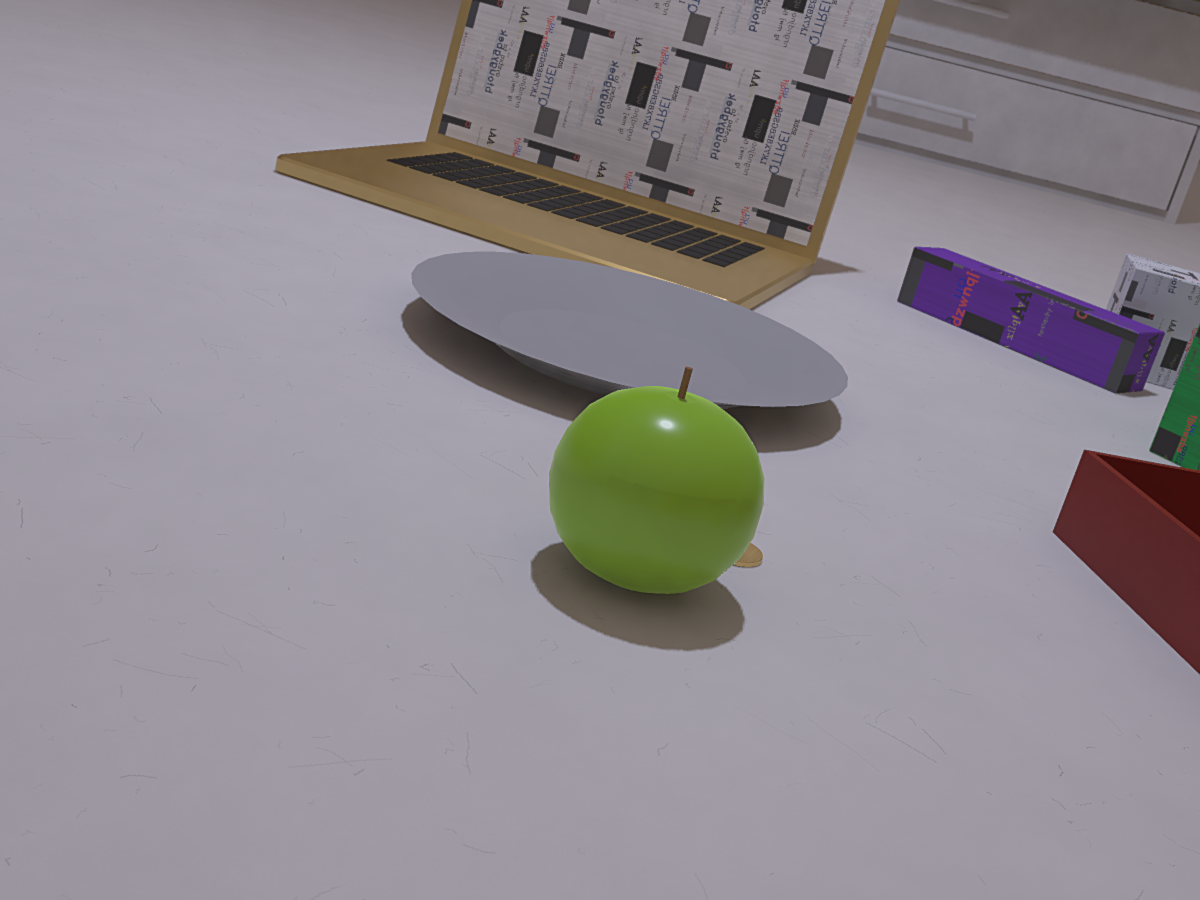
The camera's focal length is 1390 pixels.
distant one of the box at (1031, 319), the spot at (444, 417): box at (1031, 319)
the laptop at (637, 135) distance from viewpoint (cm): 107
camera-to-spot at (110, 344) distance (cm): 56
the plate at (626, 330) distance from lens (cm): 75
